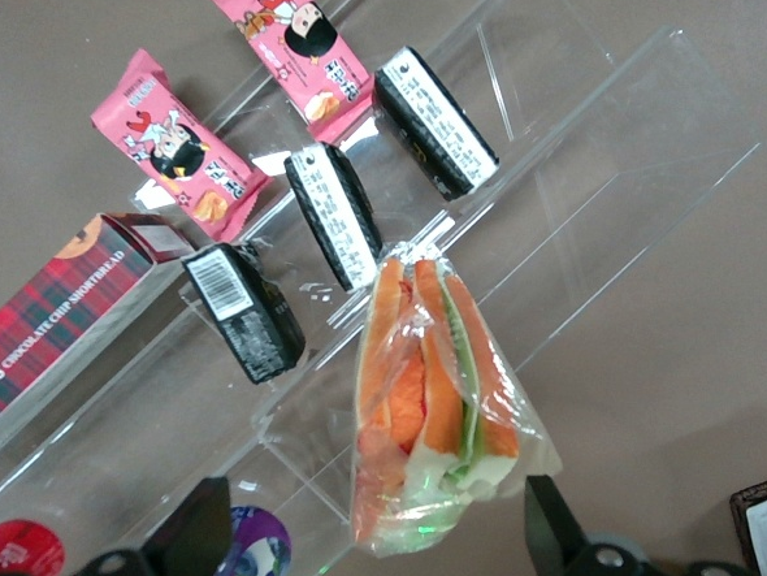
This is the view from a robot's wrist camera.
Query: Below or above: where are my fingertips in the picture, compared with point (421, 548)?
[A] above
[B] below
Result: A
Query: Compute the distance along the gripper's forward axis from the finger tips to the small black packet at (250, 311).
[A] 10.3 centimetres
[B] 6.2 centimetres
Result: A
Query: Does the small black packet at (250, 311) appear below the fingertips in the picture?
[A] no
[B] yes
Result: A
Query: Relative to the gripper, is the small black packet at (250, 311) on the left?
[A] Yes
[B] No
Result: A
